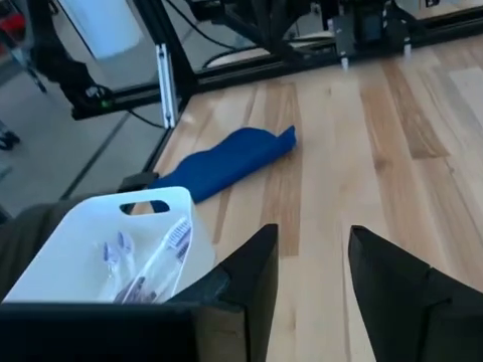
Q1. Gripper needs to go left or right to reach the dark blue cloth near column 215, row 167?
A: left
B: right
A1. A

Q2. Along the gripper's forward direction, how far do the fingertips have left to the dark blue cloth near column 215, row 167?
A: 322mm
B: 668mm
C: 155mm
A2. A

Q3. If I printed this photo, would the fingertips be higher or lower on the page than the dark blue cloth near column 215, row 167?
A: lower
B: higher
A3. A

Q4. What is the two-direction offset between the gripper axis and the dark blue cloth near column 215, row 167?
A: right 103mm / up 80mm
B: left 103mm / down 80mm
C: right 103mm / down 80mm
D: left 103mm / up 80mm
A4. B

